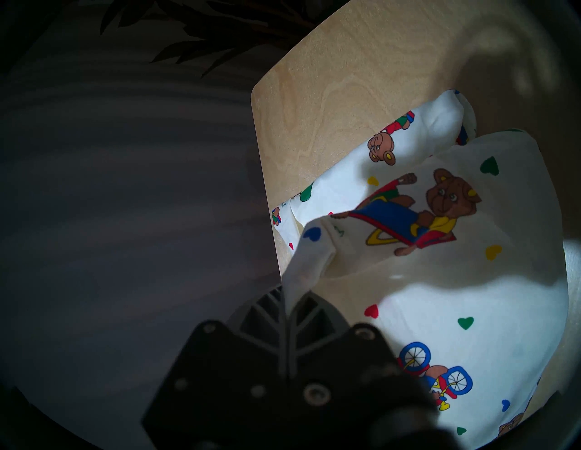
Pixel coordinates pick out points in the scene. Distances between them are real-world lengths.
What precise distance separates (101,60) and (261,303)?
3.123 ft

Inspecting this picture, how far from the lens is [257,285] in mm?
875

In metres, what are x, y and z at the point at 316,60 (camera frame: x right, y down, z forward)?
(0.030, -0.168, 0.210)

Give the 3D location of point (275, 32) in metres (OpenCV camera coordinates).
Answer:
(-0.042, -0.701, 0.713)

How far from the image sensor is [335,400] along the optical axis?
0.048m

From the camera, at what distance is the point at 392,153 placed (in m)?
0.149

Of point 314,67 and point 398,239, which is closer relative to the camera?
point 398,239

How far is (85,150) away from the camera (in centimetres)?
54.1

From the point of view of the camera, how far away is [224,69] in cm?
82.9

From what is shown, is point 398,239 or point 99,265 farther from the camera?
point 99,265

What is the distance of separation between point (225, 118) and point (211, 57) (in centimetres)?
26.4

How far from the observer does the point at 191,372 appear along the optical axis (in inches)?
2.21

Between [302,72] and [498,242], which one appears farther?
[302,72]

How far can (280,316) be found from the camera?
0.089 m

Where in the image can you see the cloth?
[440,283]

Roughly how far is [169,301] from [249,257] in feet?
1.038

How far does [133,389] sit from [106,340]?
7.55 inches

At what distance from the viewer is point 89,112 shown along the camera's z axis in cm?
54.4
